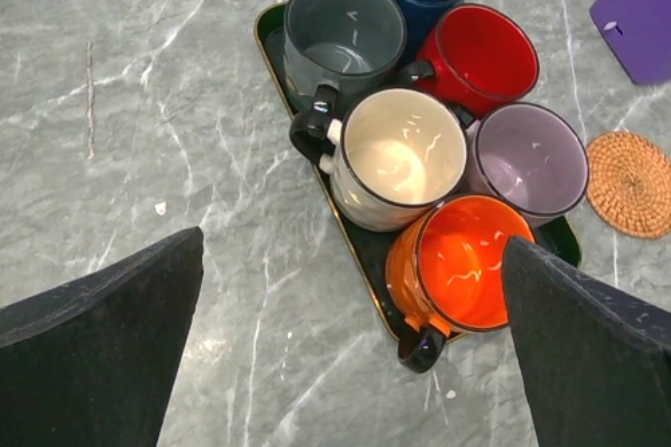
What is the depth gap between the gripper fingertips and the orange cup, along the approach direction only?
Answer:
It's 128 mm.
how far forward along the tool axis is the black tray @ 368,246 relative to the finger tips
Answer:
About 140 mm along the axis.
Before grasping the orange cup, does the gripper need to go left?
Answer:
nope
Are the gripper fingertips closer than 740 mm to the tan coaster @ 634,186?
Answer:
yep
